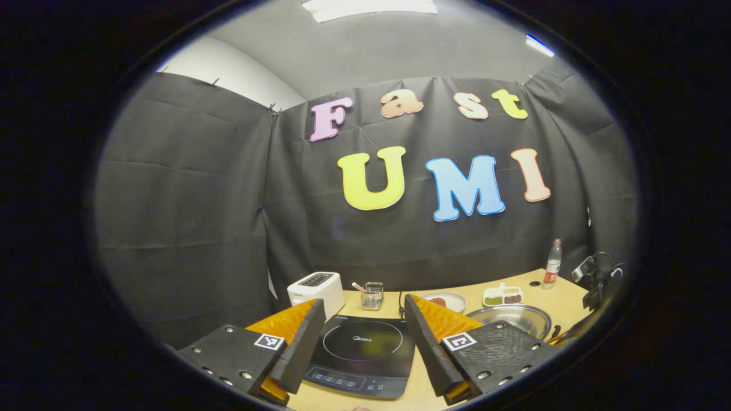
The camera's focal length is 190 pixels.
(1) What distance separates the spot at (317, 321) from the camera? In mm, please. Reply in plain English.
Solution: It's 123 mm away.
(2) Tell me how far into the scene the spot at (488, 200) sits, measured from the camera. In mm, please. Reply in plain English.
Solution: Its depth is about 753 mm.
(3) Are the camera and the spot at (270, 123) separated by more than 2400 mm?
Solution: no
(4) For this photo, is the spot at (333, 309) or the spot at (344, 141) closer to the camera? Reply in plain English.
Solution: I'd say the spot at (333, 309).
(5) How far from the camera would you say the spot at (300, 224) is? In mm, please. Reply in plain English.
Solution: The depth is 999 mm.
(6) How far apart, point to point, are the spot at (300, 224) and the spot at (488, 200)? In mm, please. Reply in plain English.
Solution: Around 1021 mm.
